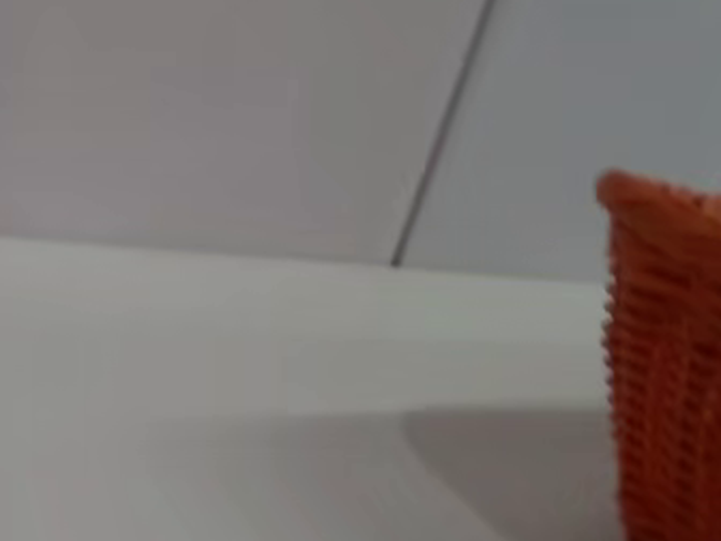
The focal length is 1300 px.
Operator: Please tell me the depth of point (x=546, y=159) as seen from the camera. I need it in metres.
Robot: 0.588
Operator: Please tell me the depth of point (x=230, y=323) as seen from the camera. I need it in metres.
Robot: 0.464
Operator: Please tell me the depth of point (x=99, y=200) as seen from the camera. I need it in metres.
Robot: 0.479
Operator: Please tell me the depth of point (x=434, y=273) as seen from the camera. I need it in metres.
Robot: 0.590
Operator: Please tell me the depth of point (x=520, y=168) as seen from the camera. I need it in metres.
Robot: 0.582
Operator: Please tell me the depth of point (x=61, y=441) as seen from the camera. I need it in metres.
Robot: 0.351
